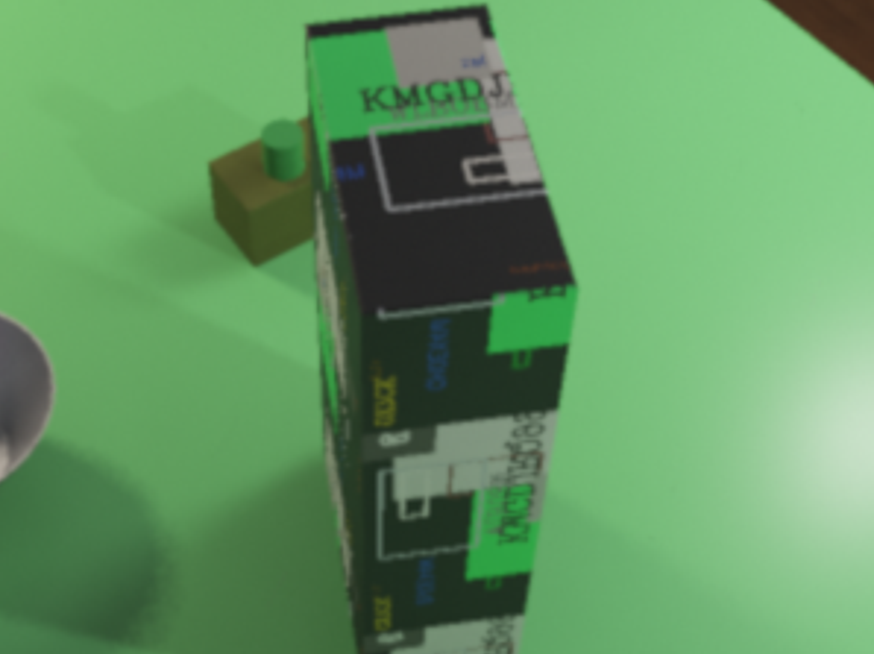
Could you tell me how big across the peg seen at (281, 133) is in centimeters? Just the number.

2.0

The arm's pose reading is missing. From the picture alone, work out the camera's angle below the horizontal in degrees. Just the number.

52

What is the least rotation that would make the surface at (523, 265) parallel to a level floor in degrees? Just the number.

0

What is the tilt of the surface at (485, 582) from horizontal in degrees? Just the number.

90

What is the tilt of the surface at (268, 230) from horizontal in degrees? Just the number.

90

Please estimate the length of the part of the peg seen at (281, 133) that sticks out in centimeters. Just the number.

2.2

